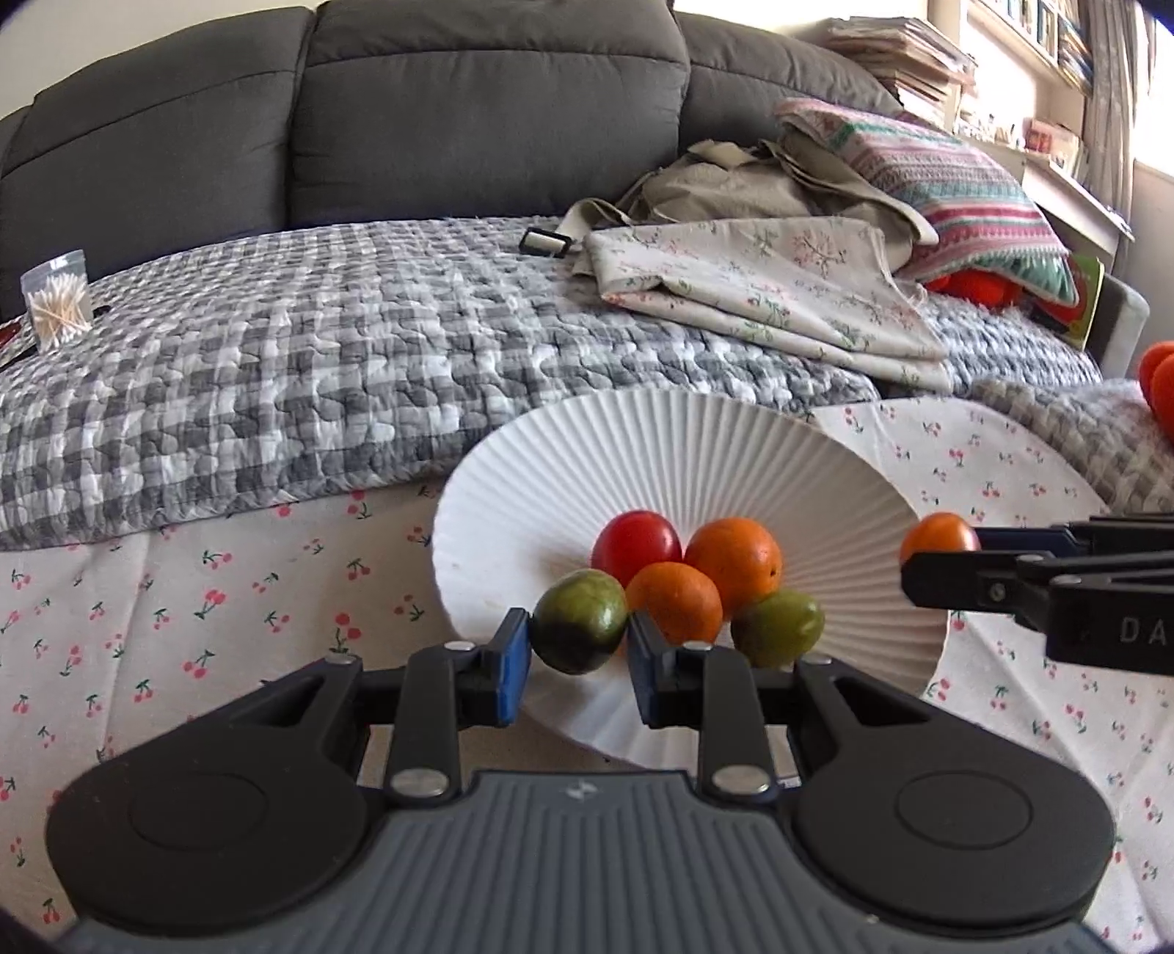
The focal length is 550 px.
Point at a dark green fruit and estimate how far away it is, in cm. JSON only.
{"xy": [580, 631], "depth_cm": 13.8}
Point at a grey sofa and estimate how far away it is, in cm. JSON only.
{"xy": [477, 117], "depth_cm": 60.1}
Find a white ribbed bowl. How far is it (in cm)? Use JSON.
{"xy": [734, 455], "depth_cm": 27.9}
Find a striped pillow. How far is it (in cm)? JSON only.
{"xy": [939, 191], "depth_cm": 46.4}
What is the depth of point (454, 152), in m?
0.610
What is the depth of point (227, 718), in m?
0.067
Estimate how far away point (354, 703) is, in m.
0.083
